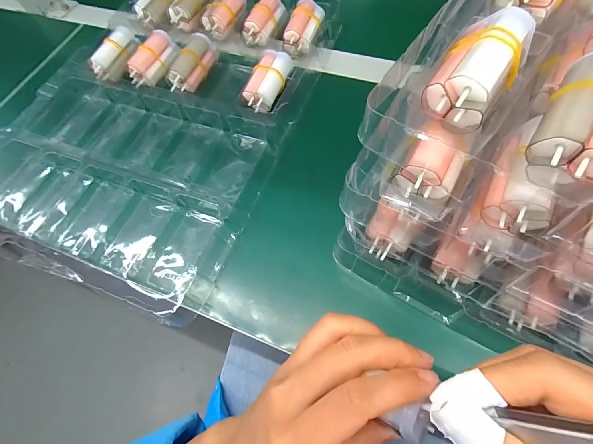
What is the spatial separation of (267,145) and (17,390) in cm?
94.1

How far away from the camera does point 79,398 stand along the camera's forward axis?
810 millimetres

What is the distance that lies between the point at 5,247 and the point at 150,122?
0.179m

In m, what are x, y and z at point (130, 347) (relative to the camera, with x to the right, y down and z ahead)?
(-0.460, 0.349, 0.865)

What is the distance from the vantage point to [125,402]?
824mm

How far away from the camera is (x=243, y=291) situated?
25.8 centimetres

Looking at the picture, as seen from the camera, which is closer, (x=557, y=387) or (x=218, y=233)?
(x=557, y=387)

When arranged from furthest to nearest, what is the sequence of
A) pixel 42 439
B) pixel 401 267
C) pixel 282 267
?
pixel 42 439 → pixel 282 267 → pixel 401 267

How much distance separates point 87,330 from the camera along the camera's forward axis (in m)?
0.839

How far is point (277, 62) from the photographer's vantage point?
0.331 m

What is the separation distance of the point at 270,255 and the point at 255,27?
0.904ft

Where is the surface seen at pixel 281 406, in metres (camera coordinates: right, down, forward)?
(-0.008, 0.092, 0.156)

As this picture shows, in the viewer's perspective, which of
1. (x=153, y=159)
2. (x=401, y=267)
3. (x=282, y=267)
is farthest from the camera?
(x=153, y=159)

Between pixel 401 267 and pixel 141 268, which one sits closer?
pixel 401 267

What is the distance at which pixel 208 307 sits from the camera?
0.837ft

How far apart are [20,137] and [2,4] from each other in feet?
1.881

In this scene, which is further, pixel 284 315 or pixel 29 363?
pixel 29 363

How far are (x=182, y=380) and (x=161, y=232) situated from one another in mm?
699

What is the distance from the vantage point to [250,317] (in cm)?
25.1

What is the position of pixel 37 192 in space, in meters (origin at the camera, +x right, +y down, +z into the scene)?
(-0.258, -0.030, 0.311)

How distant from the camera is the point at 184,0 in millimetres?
385

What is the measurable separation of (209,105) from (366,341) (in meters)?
0.303

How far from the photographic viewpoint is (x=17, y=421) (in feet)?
2.495
